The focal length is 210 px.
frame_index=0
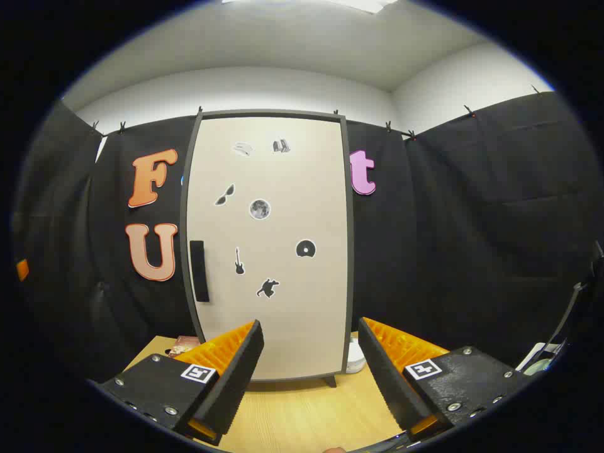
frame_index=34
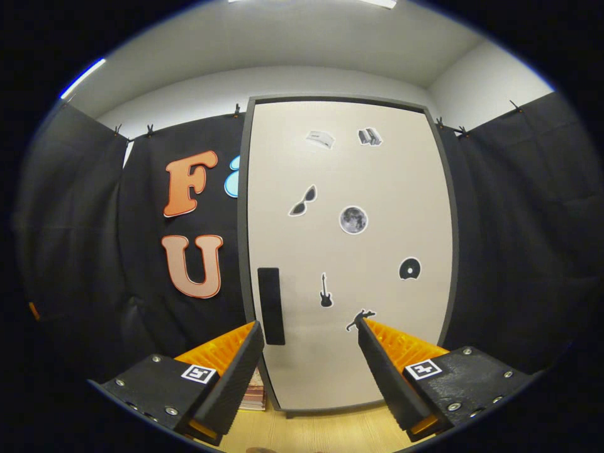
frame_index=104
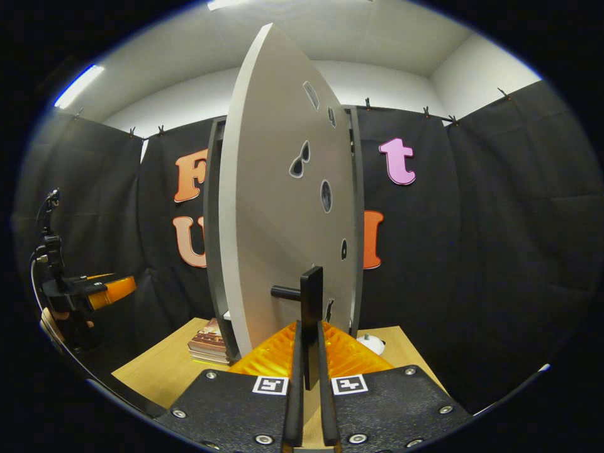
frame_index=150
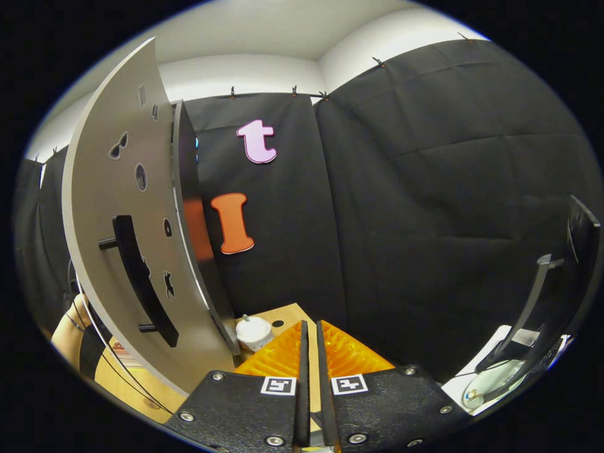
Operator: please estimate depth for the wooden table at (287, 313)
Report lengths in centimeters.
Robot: Roughly 39.6 cm
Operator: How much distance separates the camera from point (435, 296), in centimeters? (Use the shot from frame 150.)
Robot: Roughly 30.0 cm
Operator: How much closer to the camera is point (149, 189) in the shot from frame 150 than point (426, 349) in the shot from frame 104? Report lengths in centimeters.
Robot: 26.7 cm
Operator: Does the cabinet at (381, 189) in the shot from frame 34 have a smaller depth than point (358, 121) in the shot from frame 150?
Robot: Yes
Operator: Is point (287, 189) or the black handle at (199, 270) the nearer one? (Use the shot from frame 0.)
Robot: The black handle at (199, 270)
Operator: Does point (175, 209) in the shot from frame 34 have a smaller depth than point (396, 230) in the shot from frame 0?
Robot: Yes
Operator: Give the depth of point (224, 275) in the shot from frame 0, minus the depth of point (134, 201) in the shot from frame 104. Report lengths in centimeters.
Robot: -36.2 cm
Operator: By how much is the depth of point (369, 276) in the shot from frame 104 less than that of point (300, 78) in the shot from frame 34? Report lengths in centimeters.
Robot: 66.8 cm
